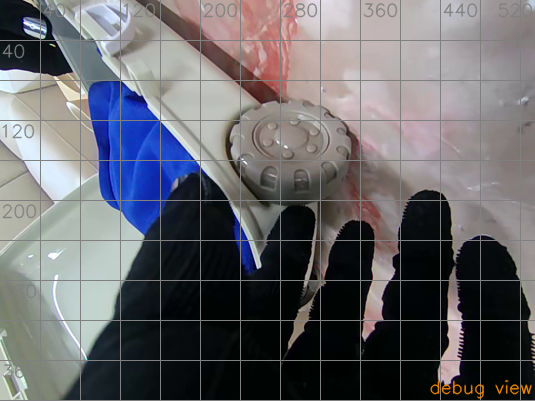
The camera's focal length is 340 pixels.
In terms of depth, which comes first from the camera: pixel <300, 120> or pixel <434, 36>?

Pixel <434, 36>

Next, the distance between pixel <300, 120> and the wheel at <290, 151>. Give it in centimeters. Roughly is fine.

2 cm

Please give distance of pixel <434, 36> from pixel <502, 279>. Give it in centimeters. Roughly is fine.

8 cm

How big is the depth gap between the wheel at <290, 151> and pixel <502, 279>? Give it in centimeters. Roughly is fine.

5 cm

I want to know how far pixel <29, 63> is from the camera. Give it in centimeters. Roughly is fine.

30 cm

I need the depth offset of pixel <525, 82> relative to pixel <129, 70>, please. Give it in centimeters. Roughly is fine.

-9 cm

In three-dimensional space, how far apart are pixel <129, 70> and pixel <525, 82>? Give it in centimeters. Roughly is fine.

18 cm

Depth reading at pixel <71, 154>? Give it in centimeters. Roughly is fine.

56 cm

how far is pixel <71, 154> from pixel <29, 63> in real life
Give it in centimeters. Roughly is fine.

28 cm

